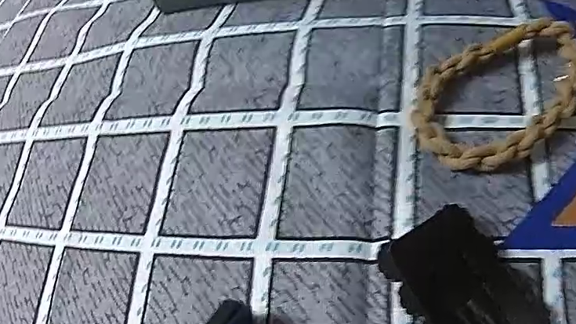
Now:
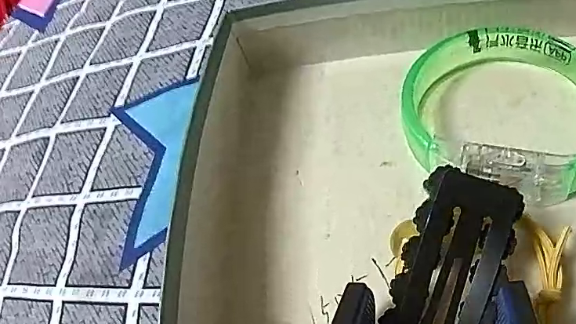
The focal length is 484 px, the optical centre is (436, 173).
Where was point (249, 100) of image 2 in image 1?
out of view
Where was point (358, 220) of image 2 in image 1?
out of view
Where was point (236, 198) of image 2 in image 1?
out of view
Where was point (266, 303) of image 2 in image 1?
out of view
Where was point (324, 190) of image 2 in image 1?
out of view
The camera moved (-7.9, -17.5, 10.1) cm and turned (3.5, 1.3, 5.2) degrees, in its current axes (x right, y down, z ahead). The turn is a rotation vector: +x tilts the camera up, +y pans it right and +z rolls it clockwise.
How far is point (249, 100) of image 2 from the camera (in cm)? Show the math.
Same point in image 1: out of view, so can't triangulate
Estimated depth ≈ 17.6 cm
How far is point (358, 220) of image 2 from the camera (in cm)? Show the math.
Same point in image 1: out of view, so can't triangulate
Estimated depth ≈ 15.3 cm
